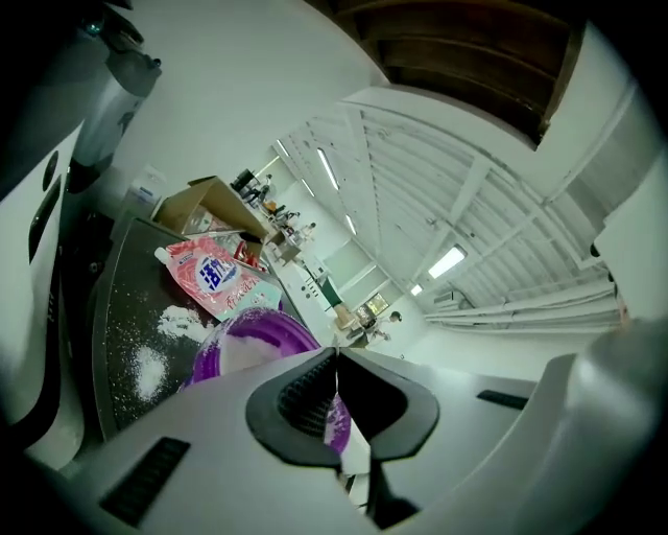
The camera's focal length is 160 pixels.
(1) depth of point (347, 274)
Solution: I'd say 5.032 meters.
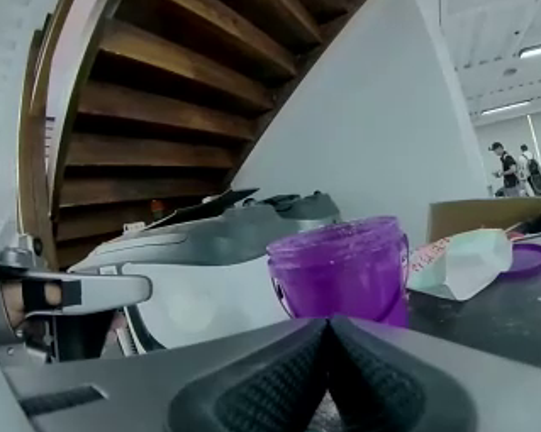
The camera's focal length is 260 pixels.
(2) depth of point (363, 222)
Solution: I'd say 0.359 meters.
